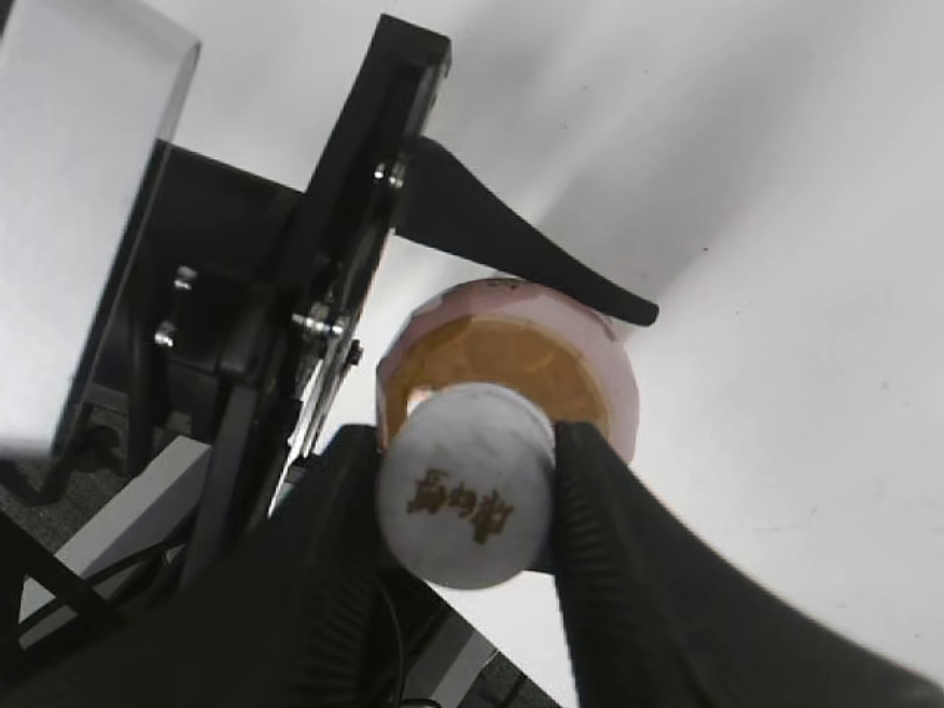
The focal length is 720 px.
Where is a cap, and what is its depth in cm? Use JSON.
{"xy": [465, 506], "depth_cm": 10.9}
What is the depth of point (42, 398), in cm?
10.2
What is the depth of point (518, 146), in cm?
32.3
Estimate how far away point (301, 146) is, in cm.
34.0
